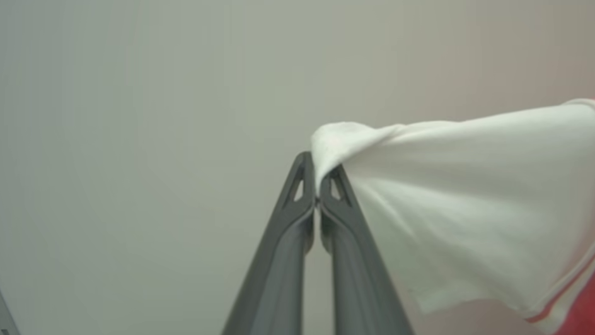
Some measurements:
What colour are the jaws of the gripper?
Dark grey
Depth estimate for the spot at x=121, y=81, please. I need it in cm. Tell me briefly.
Looks like 30.0 centimetres.
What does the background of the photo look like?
The background is a plain, pale grey surface with little visible detail.
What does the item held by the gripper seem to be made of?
It seems to be made of soft fabric.
